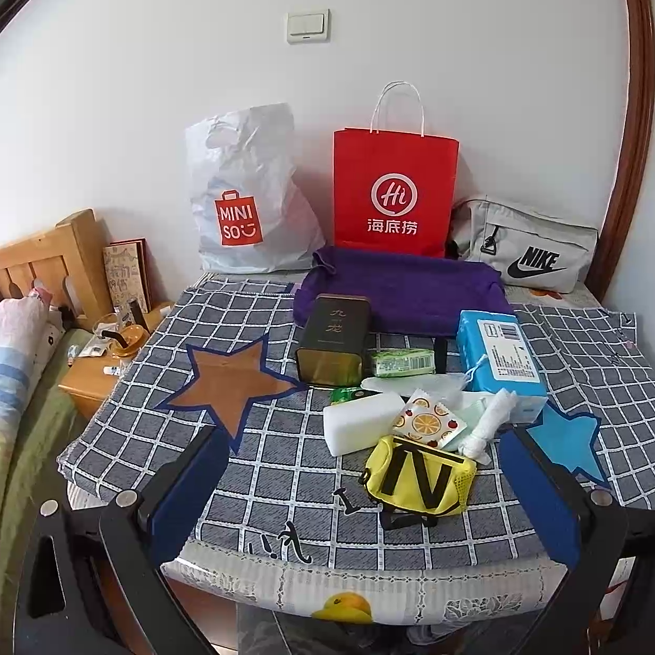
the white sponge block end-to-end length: 0.076m
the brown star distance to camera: 0.385m
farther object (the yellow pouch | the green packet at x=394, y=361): the green packet
